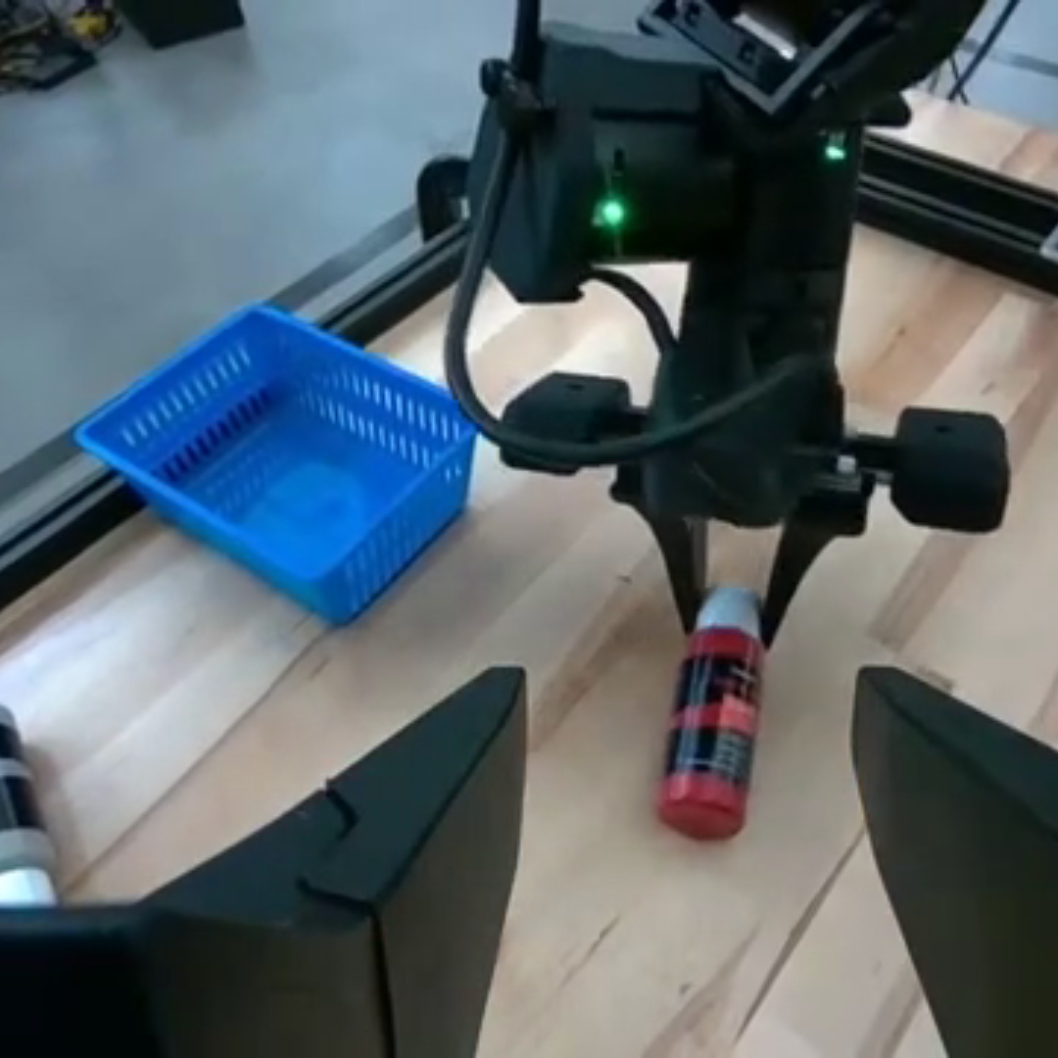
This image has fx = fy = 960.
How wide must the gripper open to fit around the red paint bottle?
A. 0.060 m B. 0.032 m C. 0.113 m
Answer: B. 0.032 m
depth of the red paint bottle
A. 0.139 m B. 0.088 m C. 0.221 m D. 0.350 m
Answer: D. 0.350 m
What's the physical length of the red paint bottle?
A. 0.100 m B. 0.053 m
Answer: A. 0.100 m
